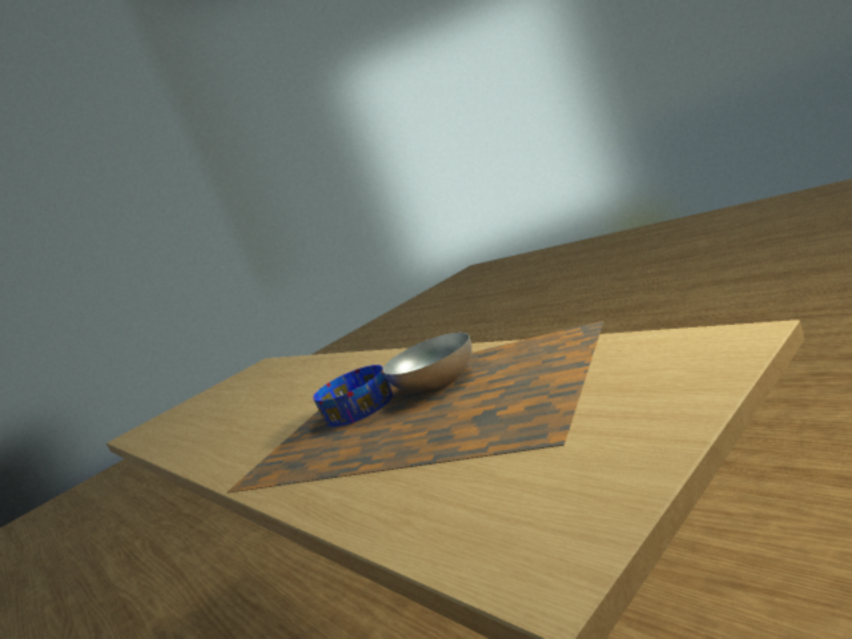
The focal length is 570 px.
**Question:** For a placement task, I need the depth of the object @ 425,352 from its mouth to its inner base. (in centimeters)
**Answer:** About 5.0 centimeters.

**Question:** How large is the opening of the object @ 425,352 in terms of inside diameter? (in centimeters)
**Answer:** About 15.0 centimeters.

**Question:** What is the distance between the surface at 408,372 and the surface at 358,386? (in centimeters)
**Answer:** About 20.1 centimeters.

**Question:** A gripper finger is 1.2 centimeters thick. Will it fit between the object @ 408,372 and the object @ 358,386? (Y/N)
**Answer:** N.

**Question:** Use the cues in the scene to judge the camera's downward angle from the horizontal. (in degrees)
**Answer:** About 12 degrees.

